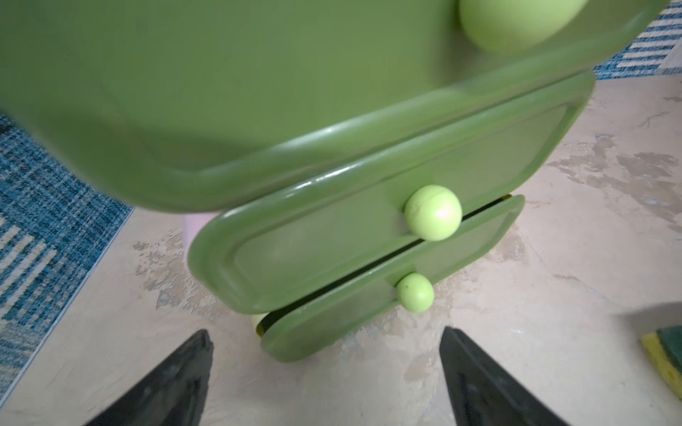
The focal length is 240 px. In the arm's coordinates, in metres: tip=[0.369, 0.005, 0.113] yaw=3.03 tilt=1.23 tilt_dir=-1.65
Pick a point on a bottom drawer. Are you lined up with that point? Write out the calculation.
Bottom drawer: pixel (328, 312)
Where the gripper would land, going straight down: (342, 387)
Gap right in the image ≈ -0.004 m
Gap up in the image ≈ 0.025 m
Image right, in the arm's axes = (cos(yaw), sin(yaw)) = (cos(3.03), sin(3.03)) = (-0.994, 0.111)
Image up, in the arm's axes = (-sin(yaw), cos(yaw)) = (-0.111, -0.994)
Move = gap right × image right + gap up × image up = -0.004 × (-0.994, 0.111) + 0.025 × (-0.111, -0.994) = (0.001, -0.025) m
New position = tip + move = (0.369, 0.005) + (0.001, -0.025) = (0.370, -0.020) m
Distance to move = √(0.001² + (-0.025)²) = 0.025 m
Lined up (within 0.02 m)? 0.025 ≥ 0.02, so no
